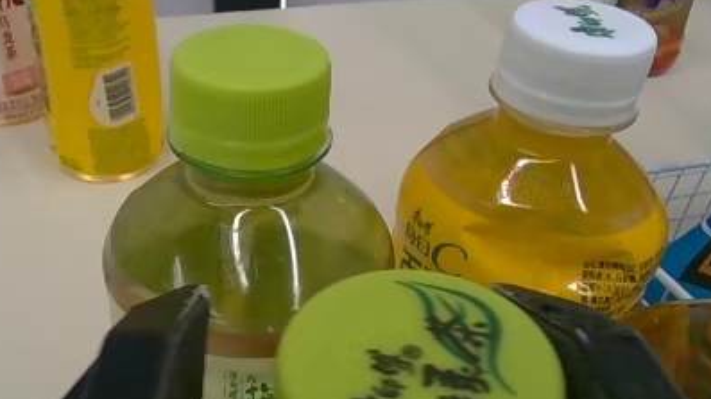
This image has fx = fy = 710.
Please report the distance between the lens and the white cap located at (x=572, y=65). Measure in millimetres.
134mm
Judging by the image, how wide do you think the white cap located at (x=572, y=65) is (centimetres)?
2.8cm
